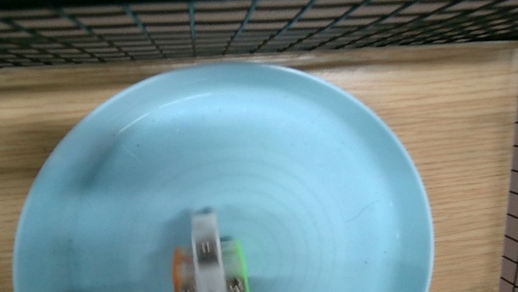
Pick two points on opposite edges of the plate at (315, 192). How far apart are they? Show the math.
Actual size: about 18.3 cm
Edges: (16, 233), (432, 233)
Size in the image = 432 - 16 = 416 px
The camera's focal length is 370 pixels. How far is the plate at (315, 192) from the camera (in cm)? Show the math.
Distance = focal length * actual size / size in the image = 370 * 18.3 / 416 = 16.3 cm
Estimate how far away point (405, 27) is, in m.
0.125
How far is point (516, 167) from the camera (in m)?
0.195
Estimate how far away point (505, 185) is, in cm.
19.7
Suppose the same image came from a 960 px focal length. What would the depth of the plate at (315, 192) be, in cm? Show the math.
Distance = focal length * actual size / size in the image = 960 * 18.3 / 416 = 42.2 cm
